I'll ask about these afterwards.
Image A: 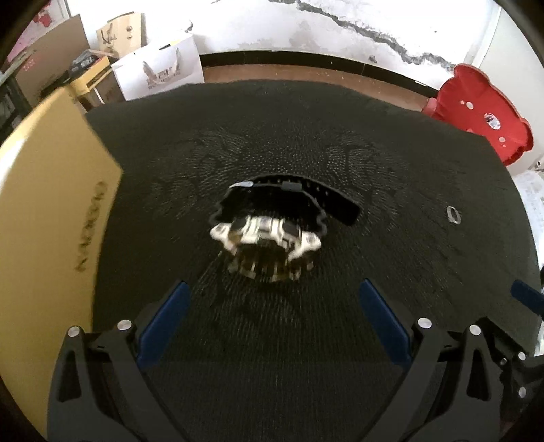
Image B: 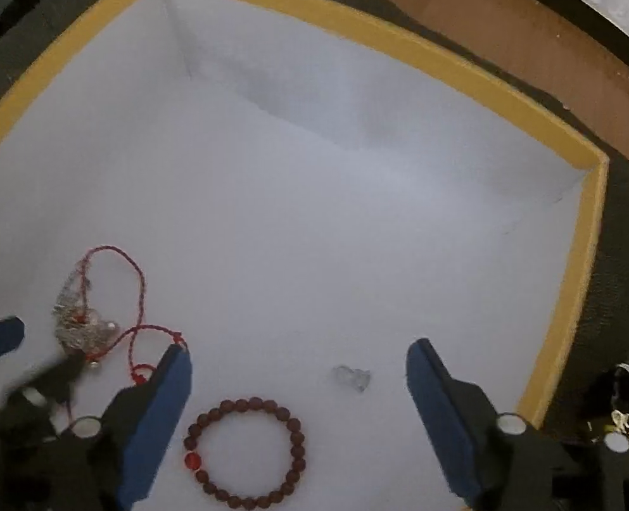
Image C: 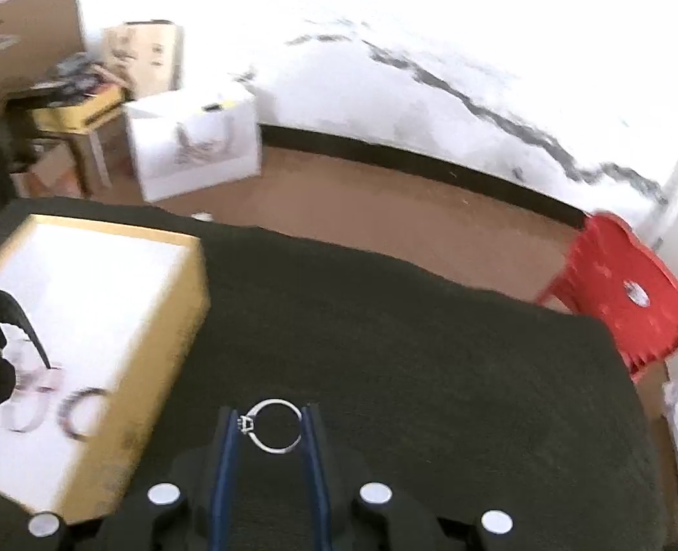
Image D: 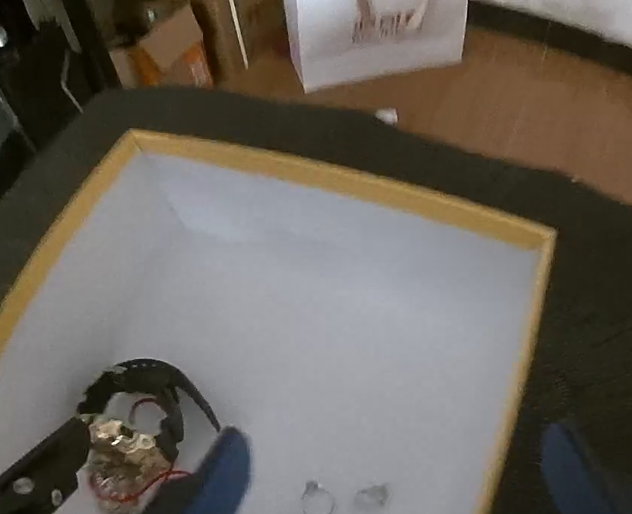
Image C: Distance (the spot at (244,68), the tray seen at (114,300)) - 1365 millimeters.
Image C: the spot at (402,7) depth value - 1202 millimeters.
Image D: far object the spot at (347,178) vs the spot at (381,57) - The spot at (381,57).
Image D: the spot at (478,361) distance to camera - 254 millimeters.
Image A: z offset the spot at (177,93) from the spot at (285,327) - 99 millimeters.
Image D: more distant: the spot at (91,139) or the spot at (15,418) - The spot at (91,139).
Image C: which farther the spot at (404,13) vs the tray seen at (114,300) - The spot at (404,13).
